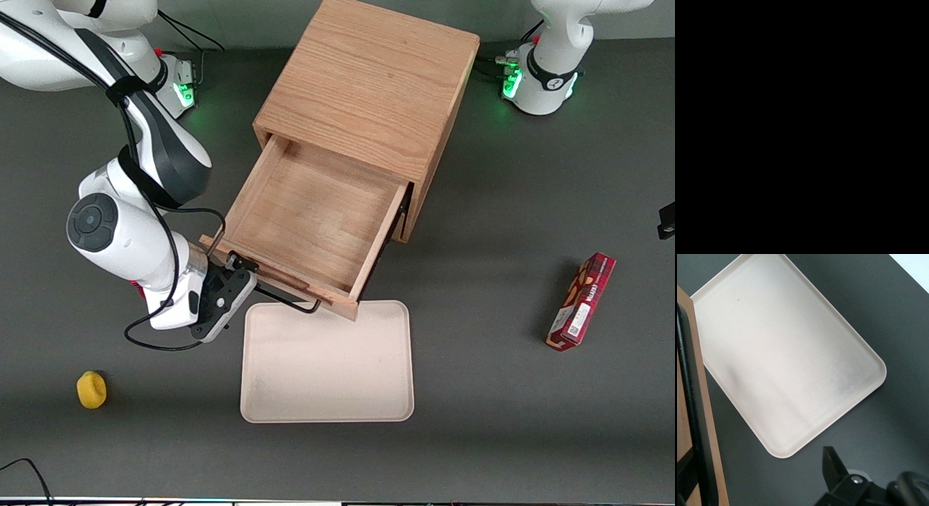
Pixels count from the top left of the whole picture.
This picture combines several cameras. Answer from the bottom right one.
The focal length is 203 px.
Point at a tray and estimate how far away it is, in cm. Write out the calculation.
Location: (786, 359)
Edge pixels: (719, 272), (836, 420)
Apparent size = sqrt((836 - 719)^2 + (420 - 272)^2) = 189 px
Actual size: about 36.6 cm
Distance from the camera = focal length * actual size / apparent size = 203 * 36.6 / 189 = 39.3 cm
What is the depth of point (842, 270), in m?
0.376
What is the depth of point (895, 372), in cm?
34.9
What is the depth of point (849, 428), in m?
0.353
